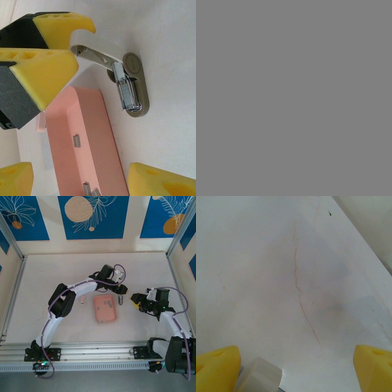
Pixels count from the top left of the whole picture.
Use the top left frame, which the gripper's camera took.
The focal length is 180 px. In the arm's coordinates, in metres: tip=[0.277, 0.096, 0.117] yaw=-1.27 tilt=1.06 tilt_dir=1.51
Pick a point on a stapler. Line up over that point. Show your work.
Stapler: at (136, 89)
Where the gripper would land: (188, 137)
Gap right in the image ≈ -0.050 m
Gap up in the image ≈ 0.038 m
Image right, in the arm's axes = (cos(yaw), sin(yaw)) = (cos(-1.27), sin(-1.27)) = (0.296, -0.955)
Image up, in the arm's axes = (-sin(yaw), cos(yaw)) = (0.955, 0.296)
Move = gap right × image right + gap up × image up = -0.050 × (0.296, -0.955) + 0.038 × (0.955, 0.296) = (0.021, 0.059) m
New position = tip + move = (0.277, 0.096) + (0.021, 0.059) = (0.298, 0.155) m
Distance to move = √(0.021² + 0.059²) = 0.063 m
Lined up before moving (within 0.02 m)? 0.063 ≥ 0.02, so no
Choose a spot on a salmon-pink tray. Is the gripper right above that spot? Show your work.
Salmon-pink tray: at (105, 129)
Where the gripper would land: (188, 137)
Gap right in the image ≈ -0.095 m
Gap up in the image ≈ -0.015 m (measured in the arm's xy plane; from this camera angle, the point appears above the landing spot)
Image right, in the arm's axes = (cos(yaw), sin(yaw)) = (cos(-1.27), sin(-1.27)) = (0.296, -0.955)
Image up, in the arm's axes = (-sin(yaw), cos(yaw)) = (0.955, 0.296)
Move = gap right × image right + gap up × image up = -0.095 × (0.296, -0.955) + (-0.015) × (0.955, 0.296) = (-0.042, 0.086) m
New position = tip + move = (0.277, 0.096) + (-0.042, 0.086) = (0.235, 0.182) m
Distance to move = √((-0.042)² + 0.086²) = 0.096 m
Lined up (within 0.02 m)? 0.096 ≥ 0.02, so no
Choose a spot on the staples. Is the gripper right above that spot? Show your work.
Staples: at (76, 141)
Where the gripper would land: (188, 137)
Gap right in the image ≈ -0.179 m
Gap up in the image ≈ -0.058 m
Image right, in the arm's axes = (cos(yaw), sin(yaw)) = (cos(-1.27), sin(-1.27)) = (0.296, -0.955)
Image up, in the arm's axes = (-sin(yaw), cos(yaw)) = (0.955, 0.296)
Move = gap right × image right + gap up × image up = -0.179 × (0.296, -0.955) + (-0.058) × (0.955, 0.296) = (-0.108, 0.154) m
New position = tip + move = (0.277, 0.096) + (-0.108, 0.154) = (0.169, 0.250) m
Distance to move = √((-0.108)² + 0.154²) = 0.188 m
Lined up (within 0.02 m)? 0.188 ≥ 0.02, so no
